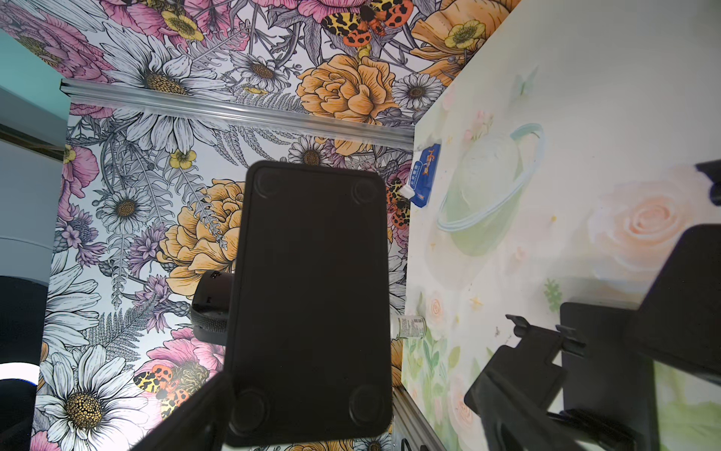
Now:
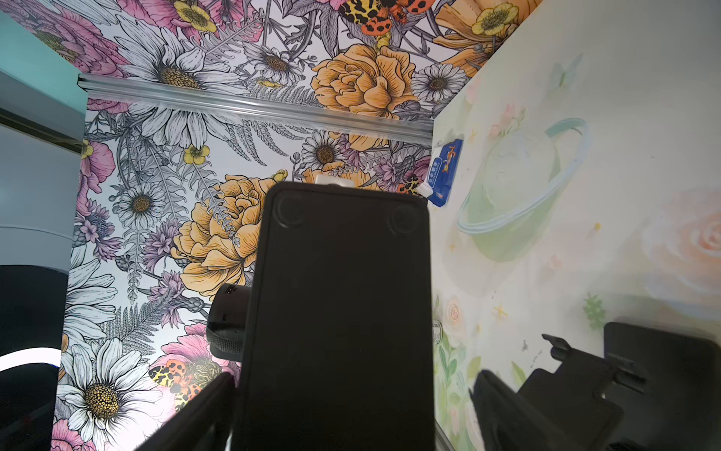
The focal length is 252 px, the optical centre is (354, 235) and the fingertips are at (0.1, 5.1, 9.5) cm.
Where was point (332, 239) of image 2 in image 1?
[306, 209]
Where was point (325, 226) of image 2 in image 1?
[301, 199]
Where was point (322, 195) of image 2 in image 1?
[296, 171]
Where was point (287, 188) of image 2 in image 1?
[265, 166]
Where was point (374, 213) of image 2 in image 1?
[341, 185]
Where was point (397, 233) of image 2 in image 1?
[360, 203]
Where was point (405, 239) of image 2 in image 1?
[366, 209]
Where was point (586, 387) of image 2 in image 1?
[539, 355]
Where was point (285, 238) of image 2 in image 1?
[264, 211]
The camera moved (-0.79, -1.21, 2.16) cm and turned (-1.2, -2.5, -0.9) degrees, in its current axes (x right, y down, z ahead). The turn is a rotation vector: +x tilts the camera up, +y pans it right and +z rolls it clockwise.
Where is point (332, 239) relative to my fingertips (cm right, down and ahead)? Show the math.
Same point in image 1: (306, 209)
Lens distortion: small, but non-square pixels can throw off triangulation
Estimated depth: about 8.0 cm
Right of the camera = (x - centre x) * depth / focal length = (332 - 354) * 8.0 / 252 = -0.7 cm
Down from the camera = (y - centre y) * depth / focal length = (239 - 235) * 8.0 / 252 = 0.1 cm
Offset = (right, down, depth) - fingertips = (-0.7, 0.1, 8.0) - (0.1, 5.1, 9.5) = (-0.8, -5.0, -1.5) cm
Between the fingers? no
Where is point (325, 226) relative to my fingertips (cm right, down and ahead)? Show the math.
Same point in image 1: (301, 199)
Lens distortion: small, but non-square pixels can throw off triangulation
Estimated depth: about 8.0 cm
Right of the camera = (x - centre x) * depth / focal length = (325 - 354) * 8.0 / 252 = -0.9 cm
Down from the camera = (y - centre y) * depth / focal length = (226 - 235) * 8.0 / 252 = -0.3 cm
Offset = (right, down, depth) - fingertips = (-0.9, -0.3, 8.0) - (0.1, 5.1, 9.5) = (-1.0, -5.4, -1.5) cm
Between the fingers? no
